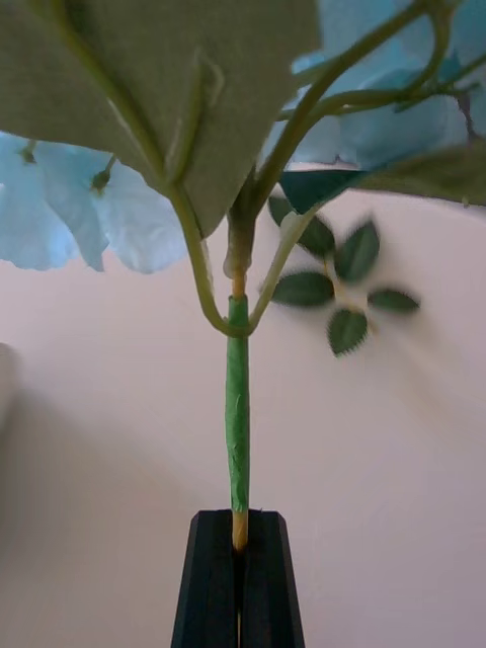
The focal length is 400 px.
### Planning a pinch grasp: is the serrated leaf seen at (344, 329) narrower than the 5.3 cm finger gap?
yes

